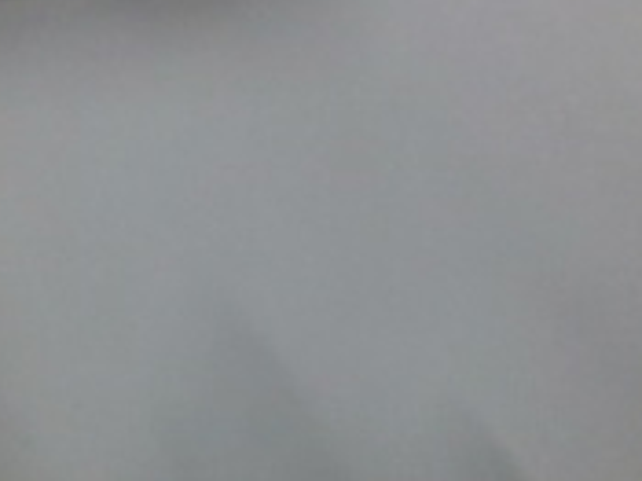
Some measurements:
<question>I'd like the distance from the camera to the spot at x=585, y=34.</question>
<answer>approximately 20.1 centimetres</answer>
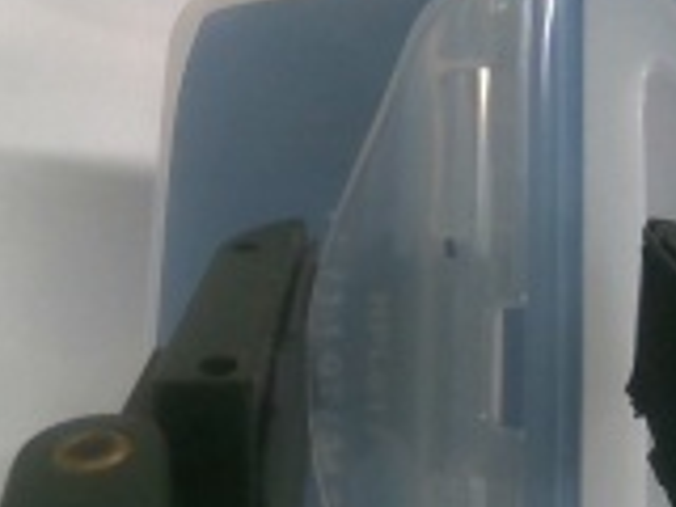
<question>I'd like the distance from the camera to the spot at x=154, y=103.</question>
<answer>approximately 19.9 centimetres</answer>
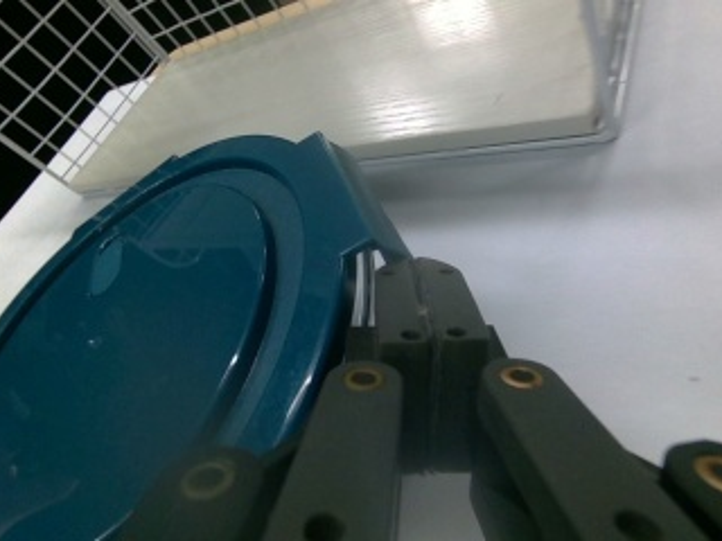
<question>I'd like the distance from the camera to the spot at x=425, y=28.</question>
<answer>approximately 24.8 centimetres</answer>
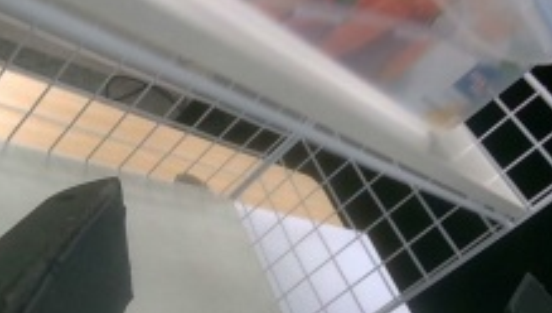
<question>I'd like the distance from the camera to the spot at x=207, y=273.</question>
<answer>approximately 37.1 centimetres</answer>
